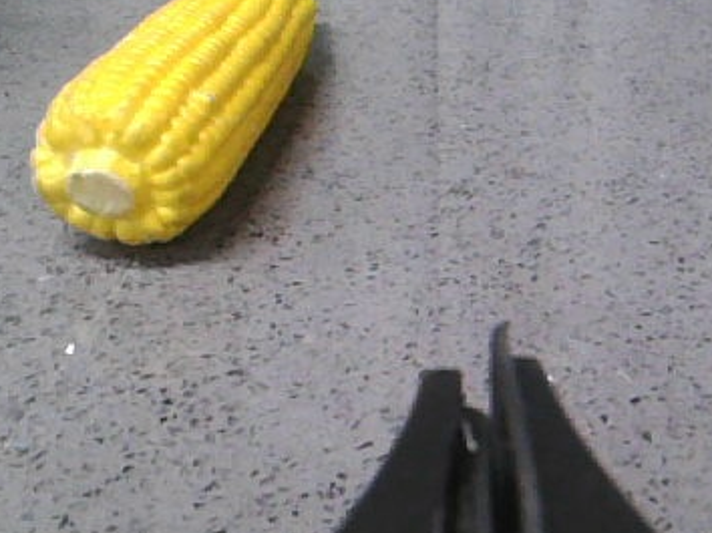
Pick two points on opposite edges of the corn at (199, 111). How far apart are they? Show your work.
Actual size ≈ 5.2 cm
Edges: (125, 36), (244, 156)
Apparent size = √((244 − 125)² + (156 − 36)²) = 169 px
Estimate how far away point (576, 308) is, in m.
0.26
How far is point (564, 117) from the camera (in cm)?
35.9
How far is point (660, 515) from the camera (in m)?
0.20
